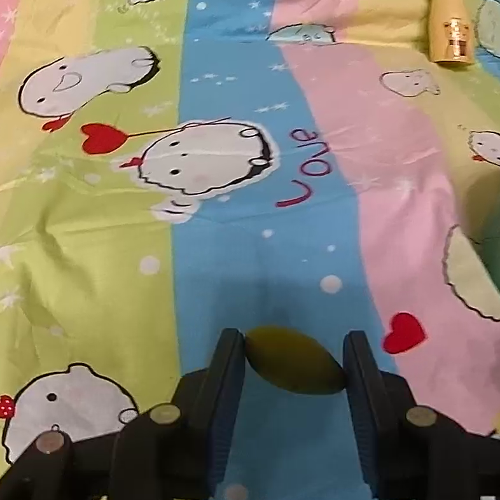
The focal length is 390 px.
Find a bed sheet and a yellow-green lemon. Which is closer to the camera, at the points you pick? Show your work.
Bed sheet: pixel (75, 210), depth: about 22.0 cm
Yellow-green lemon: pixel (294, 361), depth: about 11.1 cm
Compare the depths: 11.1 < 22.0
Closer: yellow-green lemon
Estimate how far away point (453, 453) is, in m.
0.07
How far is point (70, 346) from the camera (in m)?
0.18
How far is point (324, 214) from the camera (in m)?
0.25
